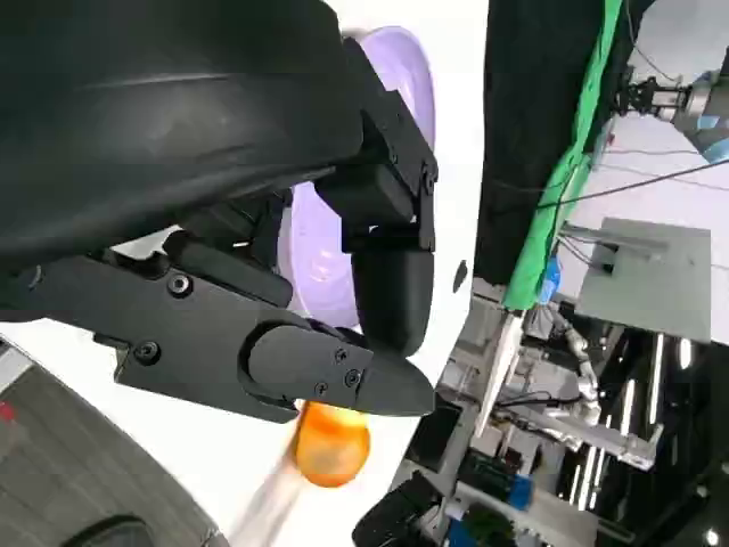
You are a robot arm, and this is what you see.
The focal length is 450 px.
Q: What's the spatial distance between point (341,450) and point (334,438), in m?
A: about 0.012m
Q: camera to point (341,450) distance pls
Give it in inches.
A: about 14.3in
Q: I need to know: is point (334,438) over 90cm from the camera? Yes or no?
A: no
